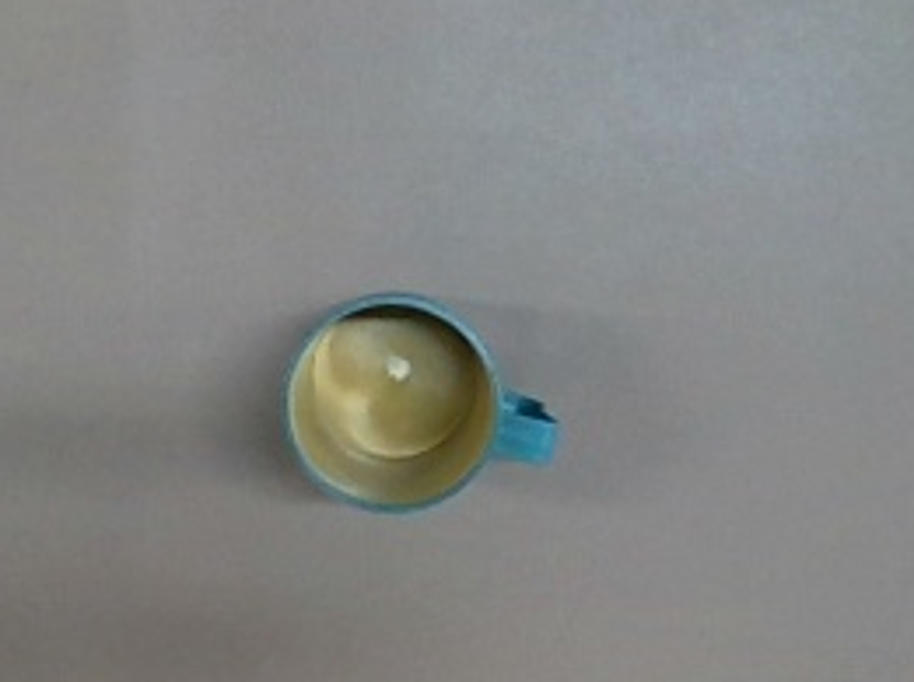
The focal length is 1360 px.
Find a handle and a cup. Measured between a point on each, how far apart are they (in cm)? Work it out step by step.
Handle: at (527, 428), depth ≈ 58.7 cm
Cup: at (393, 400), depth ≈ 60.4 cm
Difference in the image plane ≈ 5.8 cm
Depth difference = 60.4 − 58.7 = 1.7 cm
Distance = √(difference in the image plane² + depth difference²) = √(5.8² + 1.7²) = 6.0 cm
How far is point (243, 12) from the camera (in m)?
0.579
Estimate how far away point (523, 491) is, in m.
0.612
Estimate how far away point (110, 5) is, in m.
0.582
